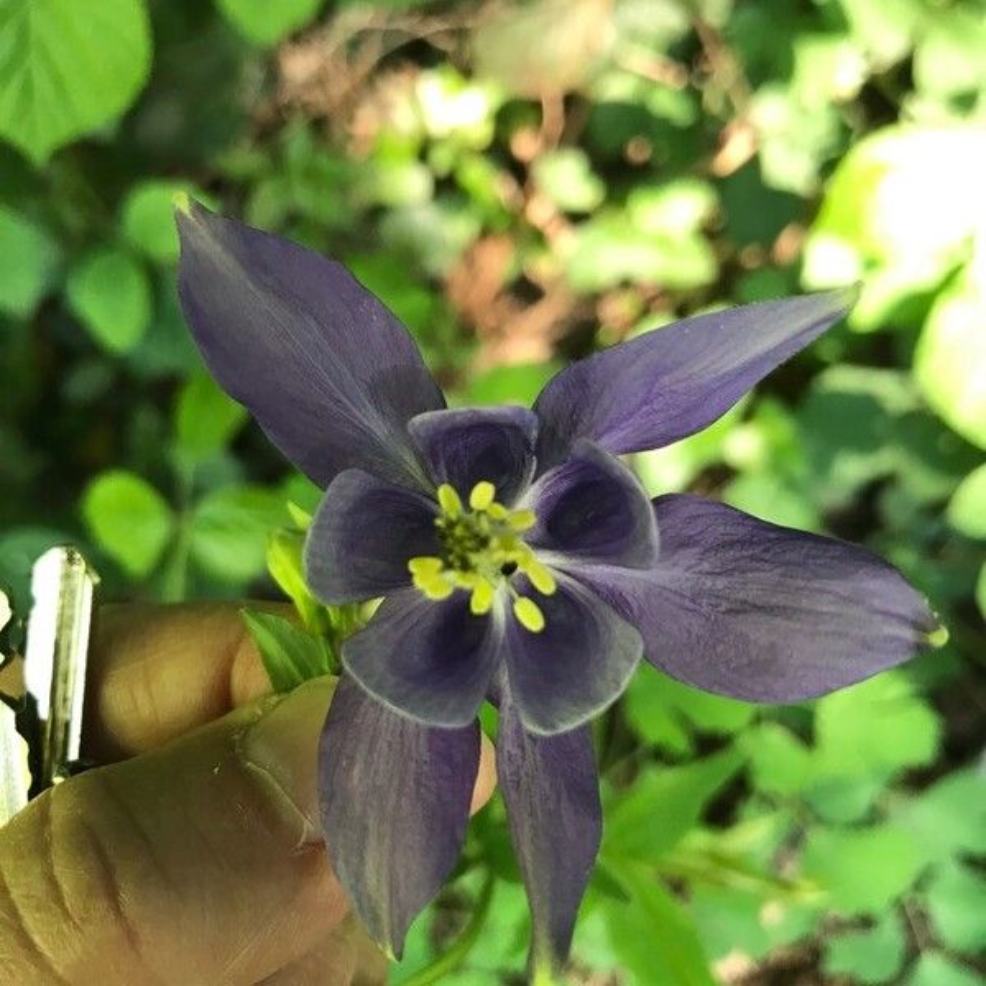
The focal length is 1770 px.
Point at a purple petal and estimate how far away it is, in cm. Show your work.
Location: (763, 607)
Opposite edges: (572, 571), (927, 636)
Size in the image = √((927 − 572)² + (636 − 571)²) = 361 px
True size ≈ 2.8 cm
Distance = focal length × true size / size in the image = 1770 × 2.8 / 361 = 13.7 cm
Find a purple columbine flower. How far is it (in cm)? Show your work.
Location: (521, 561)
Opposite edges: (179, 225), (797, 699)
Size in the image = √((797 − 179)² + (699 − 225)²) = 779 px
True size ≈ 6.0 cm
Distance = focal length × true size / size in the image = 1770 × 6.0 / 779 = 13.6 cm
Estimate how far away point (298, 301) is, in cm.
13.6
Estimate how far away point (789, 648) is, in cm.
13.4
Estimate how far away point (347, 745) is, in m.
0.136
